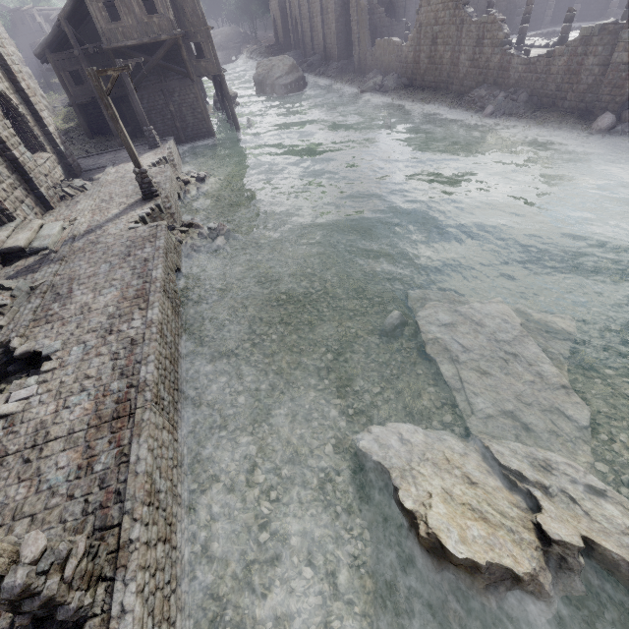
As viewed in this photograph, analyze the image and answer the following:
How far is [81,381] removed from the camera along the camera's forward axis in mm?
6980

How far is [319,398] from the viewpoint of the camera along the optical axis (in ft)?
26.4

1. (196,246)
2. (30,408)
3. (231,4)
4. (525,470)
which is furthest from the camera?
(231,4)

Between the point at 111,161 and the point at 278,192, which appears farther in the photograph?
the point at 111,161

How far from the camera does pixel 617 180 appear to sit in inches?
555

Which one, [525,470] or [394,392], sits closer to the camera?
[525,470]

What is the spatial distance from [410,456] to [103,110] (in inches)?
1249

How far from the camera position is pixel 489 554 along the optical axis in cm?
445

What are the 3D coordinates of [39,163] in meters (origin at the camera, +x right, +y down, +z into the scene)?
(-13.93, -7.65, 15.95)

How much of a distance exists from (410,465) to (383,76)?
39893 mm

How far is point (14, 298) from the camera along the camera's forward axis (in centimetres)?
955

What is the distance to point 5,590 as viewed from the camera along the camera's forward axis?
3342 millimetres

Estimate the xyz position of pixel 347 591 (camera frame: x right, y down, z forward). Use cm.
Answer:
(56, 467, 531)

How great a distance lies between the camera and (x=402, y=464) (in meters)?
5.97

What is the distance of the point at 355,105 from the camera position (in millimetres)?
31250

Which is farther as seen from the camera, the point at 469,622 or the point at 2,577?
the point at 469,622

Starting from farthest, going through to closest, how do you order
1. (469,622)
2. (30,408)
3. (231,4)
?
1. (231,4)
2. (30,408)
3. (469,622)

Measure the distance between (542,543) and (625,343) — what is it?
6.69 metres

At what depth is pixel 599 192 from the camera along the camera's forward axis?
13859mm

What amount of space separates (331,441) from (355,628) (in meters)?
3.04

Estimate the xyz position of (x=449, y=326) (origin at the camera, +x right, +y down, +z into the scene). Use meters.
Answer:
(3.87, 0.35, 9.00)

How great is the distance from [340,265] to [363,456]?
7.60m

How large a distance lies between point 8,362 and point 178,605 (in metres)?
7.61
